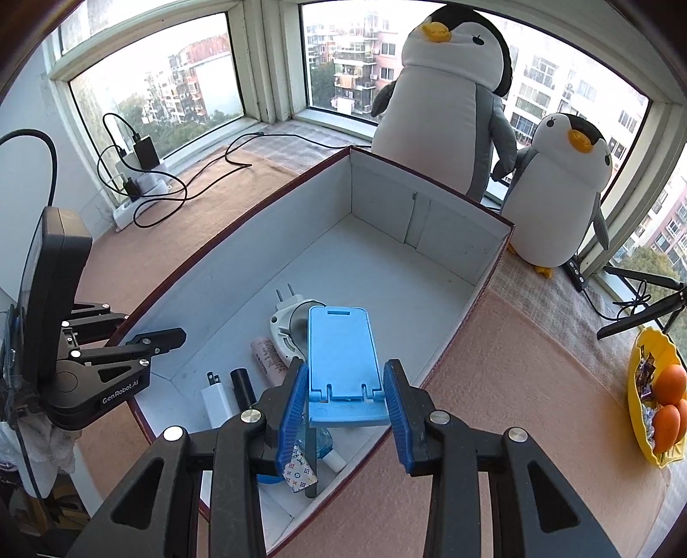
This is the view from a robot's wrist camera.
<question>distance from camera to the point at column 308, row 141 (m)?</question>
<answer>0.446 m</answer>
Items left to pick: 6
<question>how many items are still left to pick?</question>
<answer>6 items</answer>
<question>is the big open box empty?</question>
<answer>No, there are several items inside it.</answer>
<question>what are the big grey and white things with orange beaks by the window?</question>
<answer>They're plush penguin toys.</answer>
<question>For the light blue phone stand at column 341, row 356 and the point at column 443, row 468, which is farther from the camera?</question>
<answer>The light blue phone stand at column 341, row 356</answer>
<question>Please report the distance between the lens and the point at column 491, row 345. Measure in m.</question>
<answer>0.248 m</answer>
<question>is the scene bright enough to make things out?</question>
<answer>Yes, daylight from the windows lights it well, though the view outside is a bit washed out.</answer>
